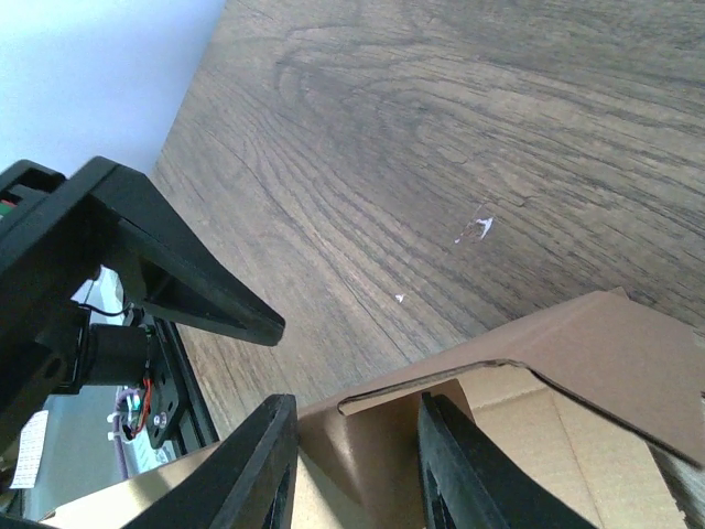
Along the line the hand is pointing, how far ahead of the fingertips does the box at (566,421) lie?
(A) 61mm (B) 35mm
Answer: (A) 61mm
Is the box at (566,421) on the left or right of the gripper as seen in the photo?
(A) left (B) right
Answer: (B) right
